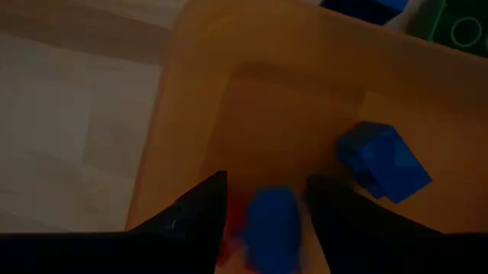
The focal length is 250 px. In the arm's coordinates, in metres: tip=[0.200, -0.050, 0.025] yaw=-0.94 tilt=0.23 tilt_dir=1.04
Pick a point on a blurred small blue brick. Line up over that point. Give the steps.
Blurred small blue brick: at (272, 221)
Where the gripper would land: (269, 159)
Error right in the picture ≈ 0.001 m
Error up in the picture ≈ -0.016 m
Picture right, in the arm's axes = (cos(yaw), sin(yaw)) = (cos(-0.94), sin(-0.94)) = (0.590, -0.808)
Picture up, in the arm's axes = (-sin(yaw), cos(yaw)) = (0.808, 0.590)
Move = error right · picture right + error up · picture up = 0.001 · (0.590, -0.808) + (-0.016) · (0.808, 0.590) = (-0.012, -0.010) m
Goal = tip + move = (0.200, -0.050) + (-0.012, -0.010) = (0.188, -0.060) m
Distance to move = √((-0.012)² + (-0.010)²) = 0.016 m
Lined up before the move (within 0.02 m)? 0.016 < 0.02, so yes
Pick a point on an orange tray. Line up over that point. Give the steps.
Orange tray: at (197, 46)
Where the gripper would land: (269, 159)
Error right in the picture ≈ -0.042 m
Error up in the picture ≈ 0.066 m
Picture right, in the arm's axes = (cos(yaw), sin(yaw)) = (cos(-0.94), sin(-0.94)) = (0.590, -0.808)
Picture up, in the arm's axes = (-sin(yaw), cos(yaw)) = (0.808, 0.590)
Move = error right · picture right + error up · picture up = -0.042 · (0.590, -0.808) + 0.066 · (0.808, 0.590) = (0.029, 0.073) m
Goal = tip + move = (0.200, -0.050) + (0.029, 0.073) = (0.229, 0.023) m
Distance to move = √(0.029² + 0.073²) = 0.079 m
Lined up before the move (within 0.02 m)? 0.079 ≥ 0.02, so no
